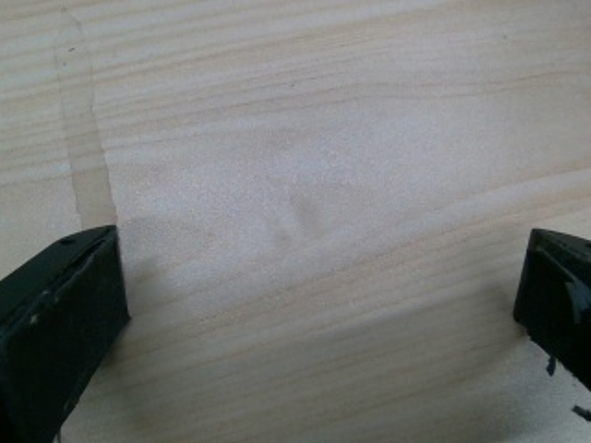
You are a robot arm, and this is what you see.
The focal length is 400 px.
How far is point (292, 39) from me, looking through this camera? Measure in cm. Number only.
11.8
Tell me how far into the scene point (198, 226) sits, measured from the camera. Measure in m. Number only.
0.101
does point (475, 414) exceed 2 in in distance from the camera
Yes
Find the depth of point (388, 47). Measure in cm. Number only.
11.8
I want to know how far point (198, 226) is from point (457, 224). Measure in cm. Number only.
6.6
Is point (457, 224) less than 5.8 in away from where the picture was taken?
Yes
